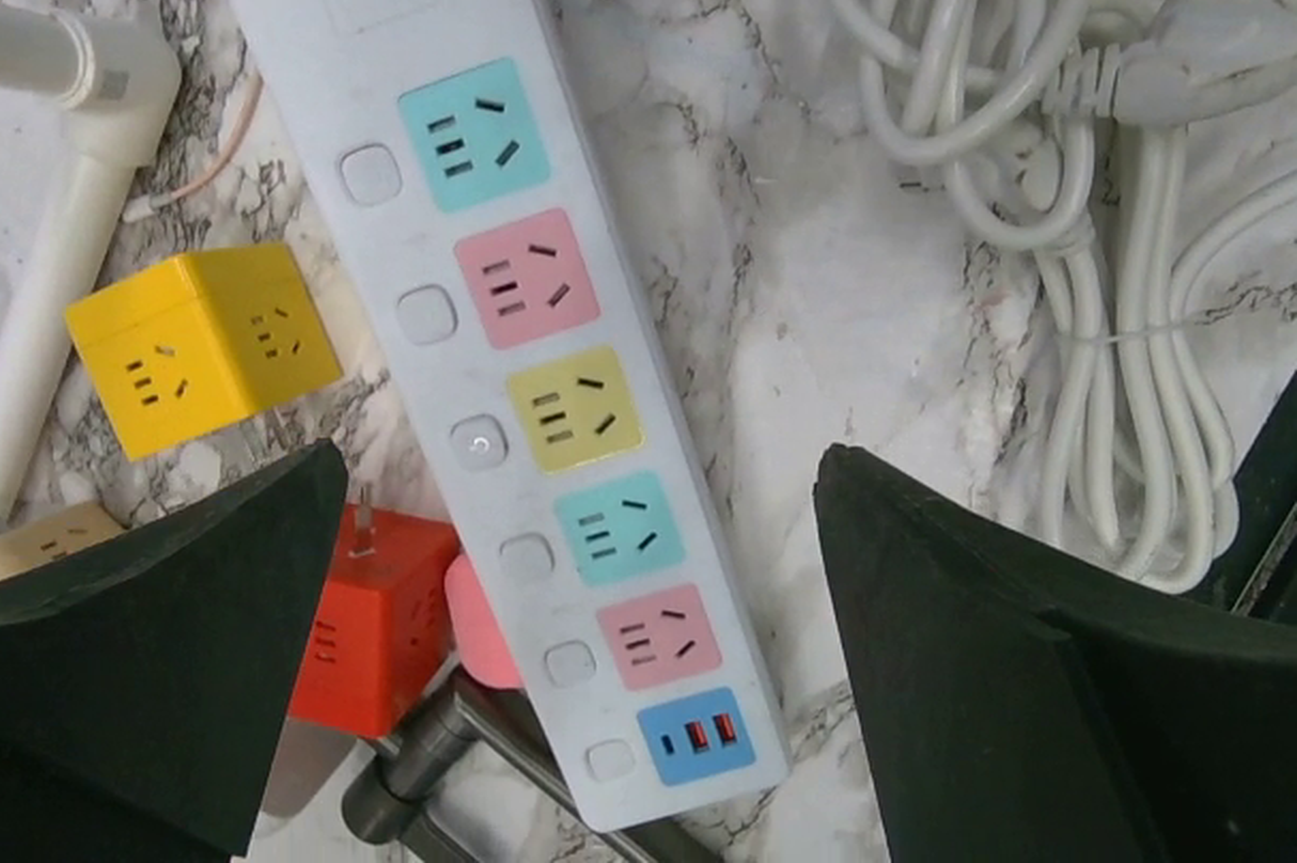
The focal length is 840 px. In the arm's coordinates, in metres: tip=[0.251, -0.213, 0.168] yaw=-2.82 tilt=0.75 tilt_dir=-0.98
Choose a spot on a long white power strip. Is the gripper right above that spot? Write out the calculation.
Long white power strip: at (402, 35)
Where the gripper would land: (705, 346)
Offset right in the picture ≈ -0.070 m
Offset up in the picture ≈ 0.092 m
Picture right, in the arm's axes = (cos(yaw), sin(yaw)) = (cos(-2.82), sin(-2.82)) = (-0.949, -0.316)
Picture up, in the arm's axes = (-sin(yaw), cos(yaw)) = (0.316, -0.949)
Move = offset right × picture right + offset up × picture up = -0.070 × (-0.949, -0.316) + 0.092 × (0.316, -0.949) = (0.096, -0.065) m
New position = tip + move = (0.251, -0.213) + (0.096, -0.065) = (0.347, -0.278) m
Distance to move = √(0.096² + (-0.065)²) = 0.116 m
Lined up (within 0.02 m)? 0.116 ≥ 0.02, so no
